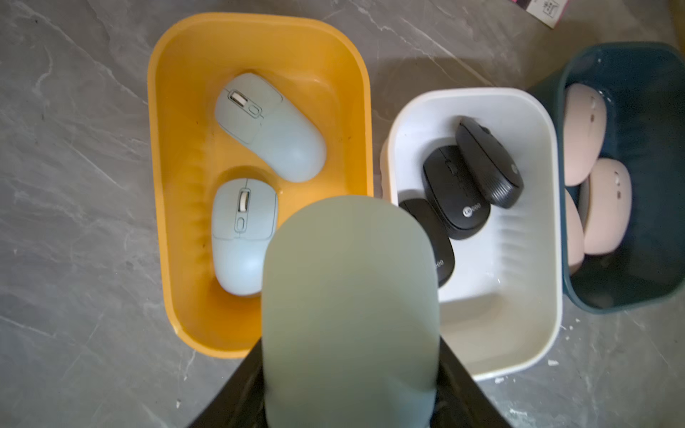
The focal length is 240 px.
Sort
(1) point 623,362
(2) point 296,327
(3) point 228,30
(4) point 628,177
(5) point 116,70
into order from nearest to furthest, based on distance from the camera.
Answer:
(2) point 296,327 → (3) point 228,30 → (5) point 116,70 → (4) point 628,177 → (1) point 623,362

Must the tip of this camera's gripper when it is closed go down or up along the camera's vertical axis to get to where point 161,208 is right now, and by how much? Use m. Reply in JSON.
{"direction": "up", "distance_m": 0.050}

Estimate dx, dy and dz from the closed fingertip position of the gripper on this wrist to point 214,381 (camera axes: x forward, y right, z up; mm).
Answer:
(154, -136, -120)

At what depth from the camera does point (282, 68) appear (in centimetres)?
23.3

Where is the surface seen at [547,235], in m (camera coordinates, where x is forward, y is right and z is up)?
(0.229, 0.195, -0.025)

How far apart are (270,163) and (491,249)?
26.4 cm

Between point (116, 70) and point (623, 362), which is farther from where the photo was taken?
point (623, 362)

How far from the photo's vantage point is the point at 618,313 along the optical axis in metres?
0.321

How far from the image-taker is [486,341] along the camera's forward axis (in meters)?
0.259

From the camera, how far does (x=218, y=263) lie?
0.702 feet

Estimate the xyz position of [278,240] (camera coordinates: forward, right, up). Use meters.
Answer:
(0.071, -0.019, -0.009)

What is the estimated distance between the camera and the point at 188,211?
20.6 centimetres

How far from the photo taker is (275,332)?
0.215ft

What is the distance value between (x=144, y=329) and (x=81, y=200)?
0.426 ft

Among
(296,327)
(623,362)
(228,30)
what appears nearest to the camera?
(296,327)

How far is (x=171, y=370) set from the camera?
0.797 feet

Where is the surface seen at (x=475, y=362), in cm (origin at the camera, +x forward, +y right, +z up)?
(23.3, 12.7, -14.2)

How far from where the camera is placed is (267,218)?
22.4 centimetres

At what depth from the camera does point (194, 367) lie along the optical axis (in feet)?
0.808

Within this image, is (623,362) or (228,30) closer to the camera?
(228,30)

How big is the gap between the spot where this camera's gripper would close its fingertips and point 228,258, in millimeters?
156

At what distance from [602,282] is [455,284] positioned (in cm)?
16.8

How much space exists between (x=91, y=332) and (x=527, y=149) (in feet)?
1.507

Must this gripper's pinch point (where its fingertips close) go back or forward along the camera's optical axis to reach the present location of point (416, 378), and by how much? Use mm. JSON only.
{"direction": "back", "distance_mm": 30}

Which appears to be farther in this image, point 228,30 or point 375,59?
point 375,59

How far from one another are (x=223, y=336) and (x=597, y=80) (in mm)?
450

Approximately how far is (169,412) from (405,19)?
459mm
